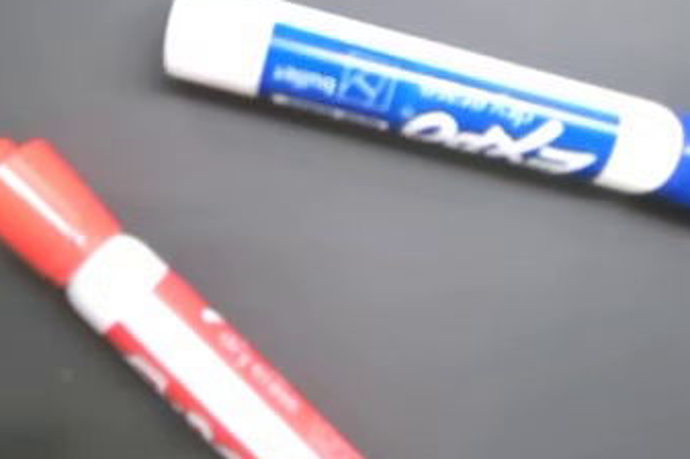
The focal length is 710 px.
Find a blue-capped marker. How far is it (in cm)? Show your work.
Position in the image: (236, 39)
Opposite edges: (481, 154), (506, 61)
Size in the image = sqrt((506 - 481)**2 + (154 - 61)**2) = 96 px
Actual size ~ 1.7 cm
Depth = focal length * actual size / size in the image = 710 * 1.7 / 96 = 12.6 cm
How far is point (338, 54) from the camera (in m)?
0.125
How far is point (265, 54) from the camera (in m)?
0.125
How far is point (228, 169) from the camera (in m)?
0.143
